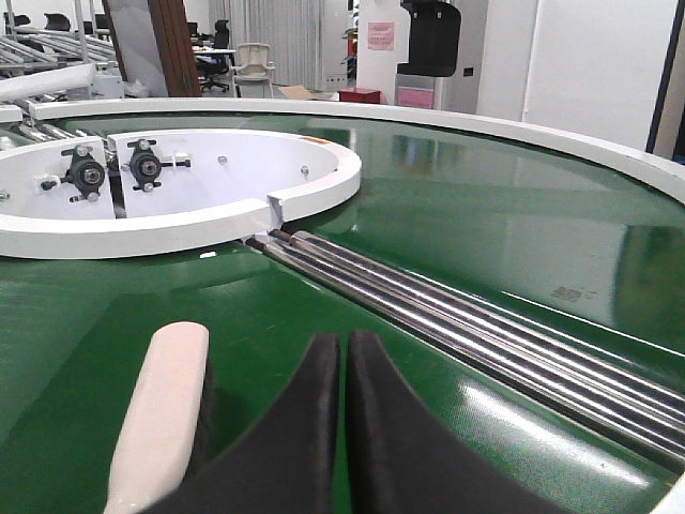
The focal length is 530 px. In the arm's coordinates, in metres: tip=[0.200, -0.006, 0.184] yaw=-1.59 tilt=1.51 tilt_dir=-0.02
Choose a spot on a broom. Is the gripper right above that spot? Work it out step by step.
Broom: pixel (161, 412)
Spot straight below the gripper: below the image
Gap right in the image: about -0.088 m
Gap up in the image: about 0.116 m
Image right, in the arm's axes = (cos(yaw), sin(yaw)) = (cos(-1.59), sin(-1.59)) = (-0.019, -1.000)
Image up, in the arm's axes = (-sin(yaw), cos(yaw)) = (1.000, -0.019)
Move = gap right * image right + gap up * image up = -0.088 * (-0.019, -1.000) + 0.116 * (1.000, -0.019) = (0.118, 0.086) m
Target = tip + move = (0.200, -0.006) + (0.118, 0.086) = (0.318, 0.080) m
Length of the move = sqrt(0.118^2 + 0.086^2) = 0.146 m
Lined up (within 0.02 m)? 0.146 >= 0.02, so no
